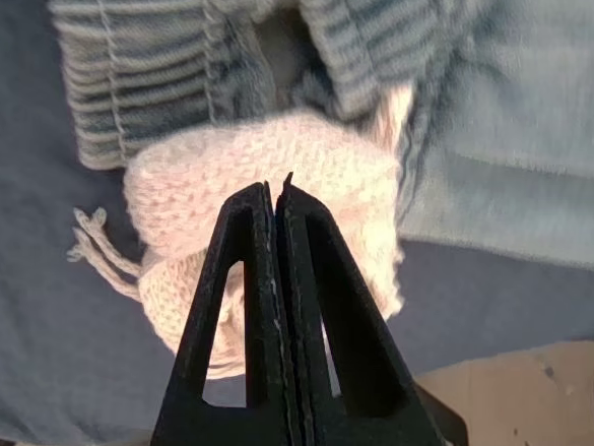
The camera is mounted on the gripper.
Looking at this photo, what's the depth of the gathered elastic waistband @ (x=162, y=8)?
5.7 inches
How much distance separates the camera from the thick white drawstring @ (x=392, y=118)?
6.0 inches
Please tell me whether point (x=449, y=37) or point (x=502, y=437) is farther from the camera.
Point (x=502, y=437)
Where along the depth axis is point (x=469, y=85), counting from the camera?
6.5 inches
